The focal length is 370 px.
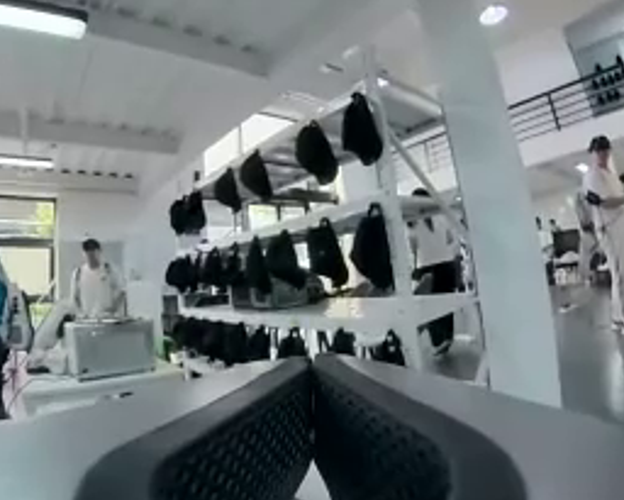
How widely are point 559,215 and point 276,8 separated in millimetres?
6394

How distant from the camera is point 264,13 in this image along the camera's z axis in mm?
2067

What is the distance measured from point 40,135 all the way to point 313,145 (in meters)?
3.191

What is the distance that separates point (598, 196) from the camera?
2.494m

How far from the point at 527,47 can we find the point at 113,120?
7119 millimetres

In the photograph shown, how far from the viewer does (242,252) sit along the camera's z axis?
1951mm

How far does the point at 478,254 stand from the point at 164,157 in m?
3.958

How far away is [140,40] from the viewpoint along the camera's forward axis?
6.298ft

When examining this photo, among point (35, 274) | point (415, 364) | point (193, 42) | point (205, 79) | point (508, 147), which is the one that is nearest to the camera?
point (415, 364)

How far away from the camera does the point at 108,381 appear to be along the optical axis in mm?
1672

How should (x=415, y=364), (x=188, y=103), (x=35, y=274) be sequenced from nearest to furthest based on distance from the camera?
(x=415, y=364), (x=188, y=103), (x=35, y=274)

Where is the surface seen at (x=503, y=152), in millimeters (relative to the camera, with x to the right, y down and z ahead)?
(767, -368, 1333)

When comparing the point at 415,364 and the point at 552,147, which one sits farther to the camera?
the point at 552,147

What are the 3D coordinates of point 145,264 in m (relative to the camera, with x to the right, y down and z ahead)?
(-2.335, 0.256, 5.023)

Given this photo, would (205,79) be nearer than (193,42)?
No

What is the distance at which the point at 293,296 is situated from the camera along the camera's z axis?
2.019 meters

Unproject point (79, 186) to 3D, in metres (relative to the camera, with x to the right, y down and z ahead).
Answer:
(-3.226, -0.769, 4.606)

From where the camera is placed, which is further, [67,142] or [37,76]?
[67,142]

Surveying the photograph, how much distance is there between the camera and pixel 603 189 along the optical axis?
8.147ft

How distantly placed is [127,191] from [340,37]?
415.9cm

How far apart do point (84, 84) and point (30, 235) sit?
305.6cm

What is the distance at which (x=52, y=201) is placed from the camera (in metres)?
4.663

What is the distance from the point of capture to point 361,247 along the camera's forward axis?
1.196 m
